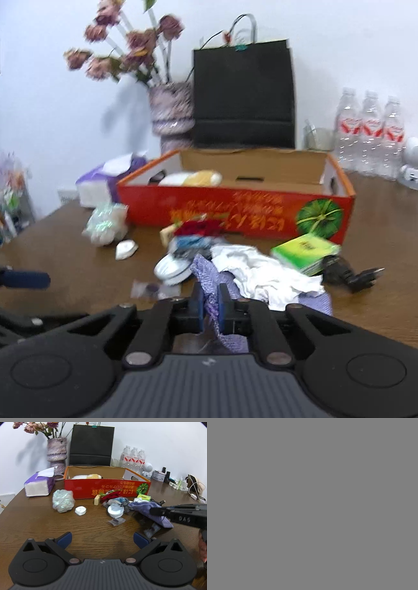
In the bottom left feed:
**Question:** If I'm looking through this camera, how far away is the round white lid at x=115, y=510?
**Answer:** approximately 24.6 cm

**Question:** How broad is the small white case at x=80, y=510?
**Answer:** approximately 3.2 cm

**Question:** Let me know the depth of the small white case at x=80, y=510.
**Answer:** approximately 24.8 cm

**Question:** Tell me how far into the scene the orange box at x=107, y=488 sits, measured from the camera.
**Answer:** approximately 31.1 cm

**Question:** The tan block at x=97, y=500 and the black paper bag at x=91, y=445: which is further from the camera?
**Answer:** the black paper bag

